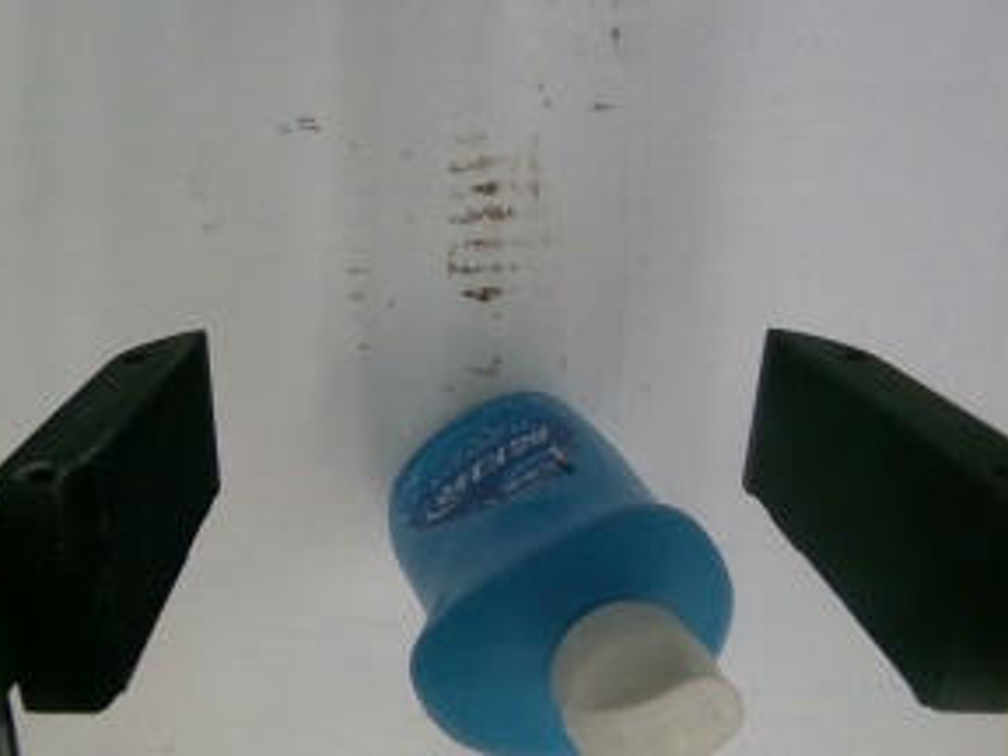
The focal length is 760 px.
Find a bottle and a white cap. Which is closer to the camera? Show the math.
Bottle: at (565, 572), depth ≈ 17.3 cm
White cap: at (645, 698), depth ≈ 13.8 cm
Comparison: 13.8 < 17.3
Closer to the camera: white cap
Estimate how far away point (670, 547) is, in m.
0.170
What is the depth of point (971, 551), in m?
0.070
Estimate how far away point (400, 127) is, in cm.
32.3
